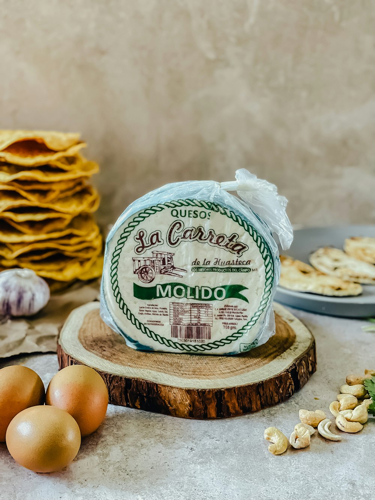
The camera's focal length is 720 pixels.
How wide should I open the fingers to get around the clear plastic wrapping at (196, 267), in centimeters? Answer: About 16.0 cm.
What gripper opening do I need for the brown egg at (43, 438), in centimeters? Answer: Around 4.5 cm, I'd say.
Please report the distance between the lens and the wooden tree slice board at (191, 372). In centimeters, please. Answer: It's 59.1 cm away.
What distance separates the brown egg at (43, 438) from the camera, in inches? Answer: Roughly 19.4 in from the viewpoint.
